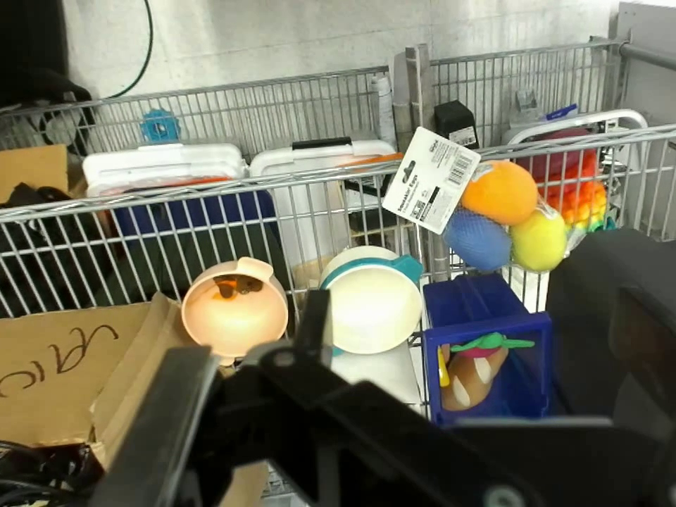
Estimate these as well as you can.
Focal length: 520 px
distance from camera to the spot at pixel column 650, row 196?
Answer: 106.3 cm
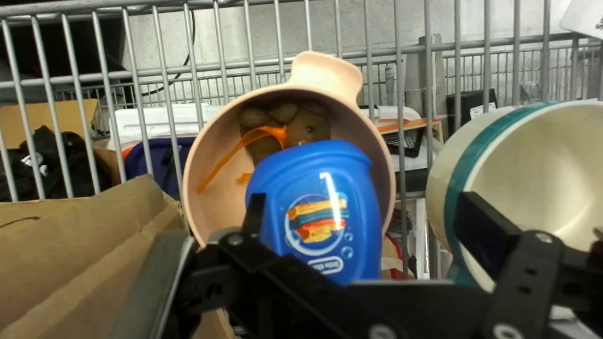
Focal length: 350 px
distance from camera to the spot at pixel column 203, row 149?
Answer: 19.7 cm
